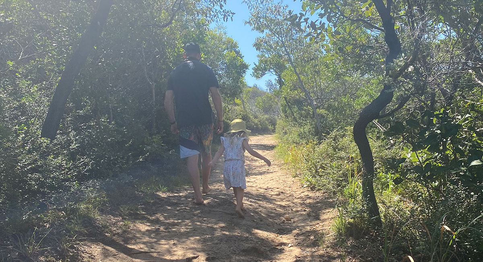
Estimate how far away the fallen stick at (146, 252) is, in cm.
276.8
